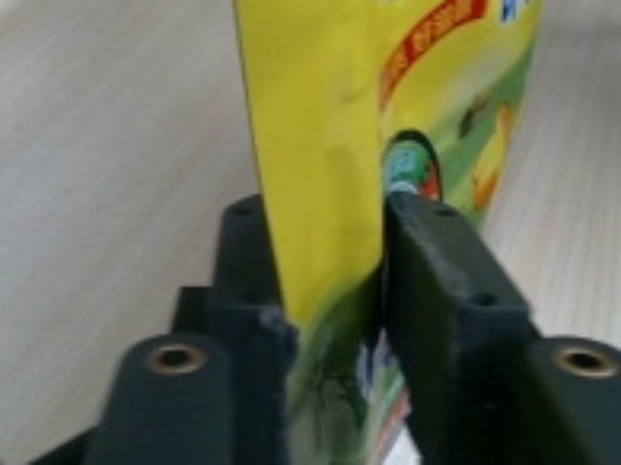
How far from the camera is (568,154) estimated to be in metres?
0.279

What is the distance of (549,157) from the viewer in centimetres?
27.3

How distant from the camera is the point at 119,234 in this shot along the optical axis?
18.4 cm

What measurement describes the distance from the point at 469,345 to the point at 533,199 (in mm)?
198

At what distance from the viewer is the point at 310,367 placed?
87 mm

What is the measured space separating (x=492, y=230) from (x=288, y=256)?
0.173 metres

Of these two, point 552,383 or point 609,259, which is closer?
point 552,383

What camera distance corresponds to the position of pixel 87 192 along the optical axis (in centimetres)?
18.7

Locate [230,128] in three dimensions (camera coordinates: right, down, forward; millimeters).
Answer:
(-26, -33, 219)

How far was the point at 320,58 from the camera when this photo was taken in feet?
0.223

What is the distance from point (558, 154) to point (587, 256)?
0.158 feet

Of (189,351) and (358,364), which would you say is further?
(358,364)

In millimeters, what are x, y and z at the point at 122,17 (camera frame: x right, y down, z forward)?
(-63, -72, 228)

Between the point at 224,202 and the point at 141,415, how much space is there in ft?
0.472

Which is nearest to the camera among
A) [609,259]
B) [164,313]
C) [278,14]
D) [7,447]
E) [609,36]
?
[278,14]

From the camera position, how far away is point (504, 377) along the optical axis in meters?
0.071

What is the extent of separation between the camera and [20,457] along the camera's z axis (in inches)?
5.74

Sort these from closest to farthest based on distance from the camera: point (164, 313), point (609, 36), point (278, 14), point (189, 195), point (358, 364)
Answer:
1. point (278, 14)
2. point (358, 364)
3. point (164, 313)
4. point (189, 195)
5. point (609, 36)

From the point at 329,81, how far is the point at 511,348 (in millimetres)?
32

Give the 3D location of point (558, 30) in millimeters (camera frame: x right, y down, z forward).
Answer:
(118, -97, 331)

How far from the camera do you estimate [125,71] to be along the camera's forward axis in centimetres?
21.5

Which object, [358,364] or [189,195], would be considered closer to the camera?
[358,364]
